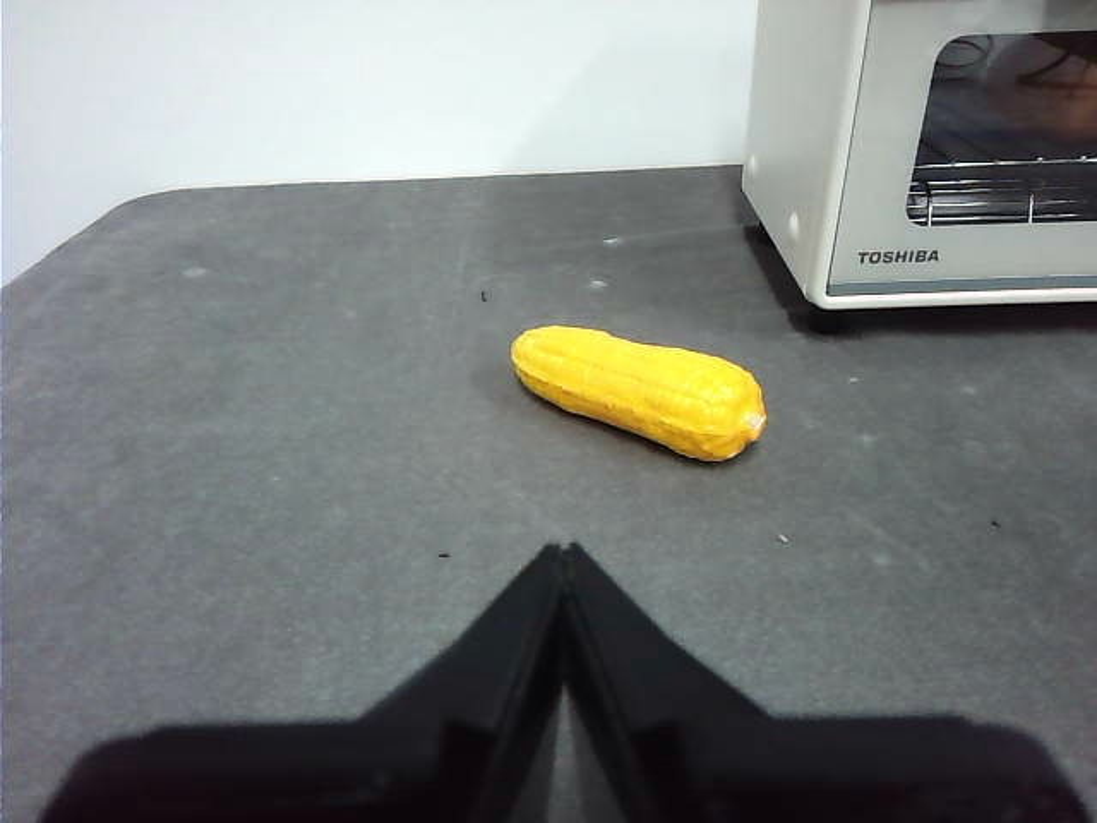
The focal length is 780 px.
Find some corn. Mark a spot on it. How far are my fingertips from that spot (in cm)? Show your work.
Where the fingertips would meet: at (567, 599), depth ≈ 12.3 cm
Corn: at (638, 390), depth ≈ 34.3 cm
Ahead = object depth - fingertip depth = 34.3 - 12.3 = 22.0 cm
Right of the fingertips ≈ 3.3 cm
Down from the fingertips ≈ -4.0 cm
Straight-line distance = √(ahead² + right² + down²) = √(22.0² + 3.3² + (-4.0)²) = 22.6 cm
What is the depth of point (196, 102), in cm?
70.1
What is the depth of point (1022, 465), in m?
0.339
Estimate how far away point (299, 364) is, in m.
0.446
